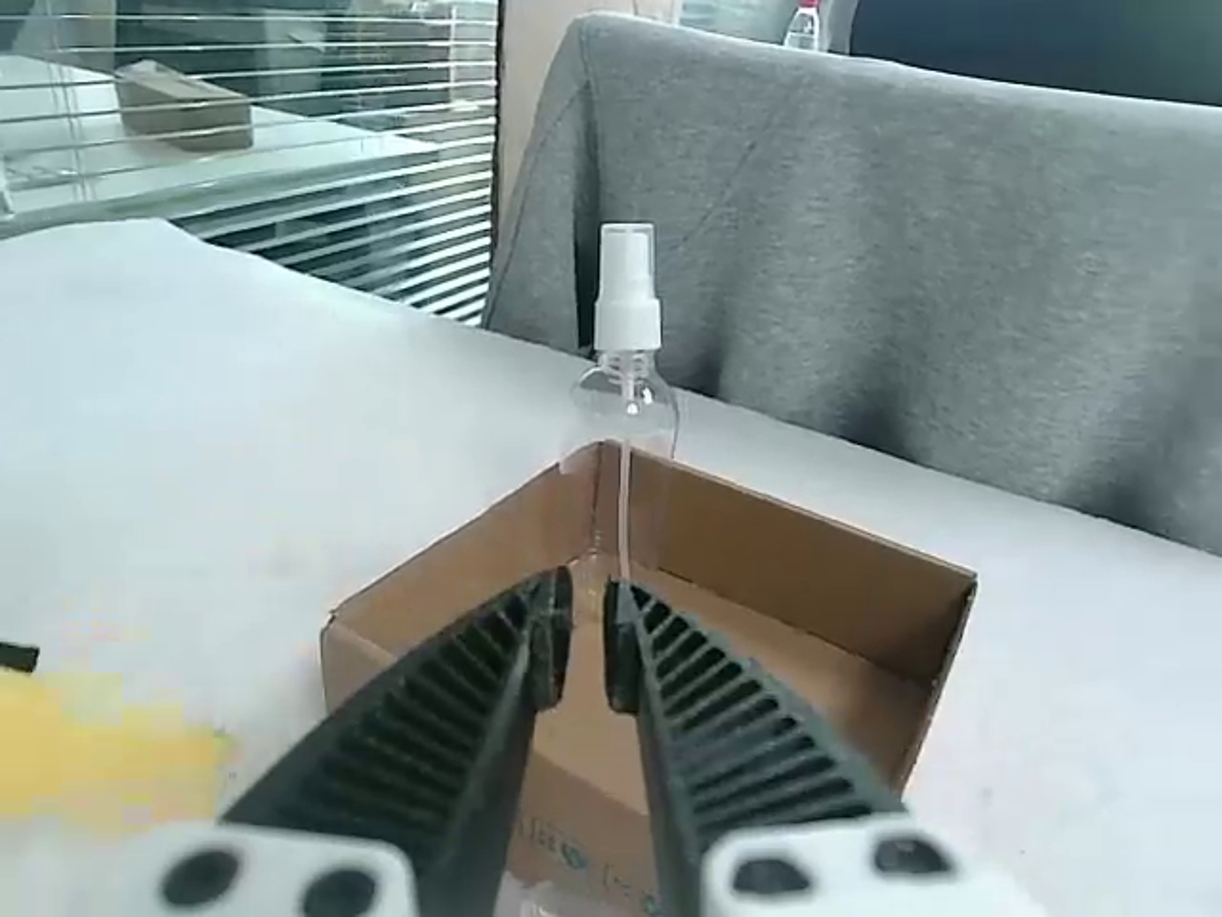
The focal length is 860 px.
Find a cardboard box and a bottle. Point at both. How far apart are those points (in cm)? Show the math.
Cardboard box: at (854, 619), depth ~ 32.4 cm
Bottle: at (625, 402), depth ~ 30.2 cm
Offset in the image plane ~ 11.8 cm
Depth offset = 32.4 - 30.2 = 2.2 cm
Total distance = sqrt(offset in the image plane**2 + depth offset**2) = sqrt(11.8**2 + 2.2**2) = 12.0 cm
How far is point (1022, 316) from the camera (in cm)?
42.3
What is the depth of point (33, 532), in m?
0.345
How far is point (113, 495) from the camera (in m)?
0.372
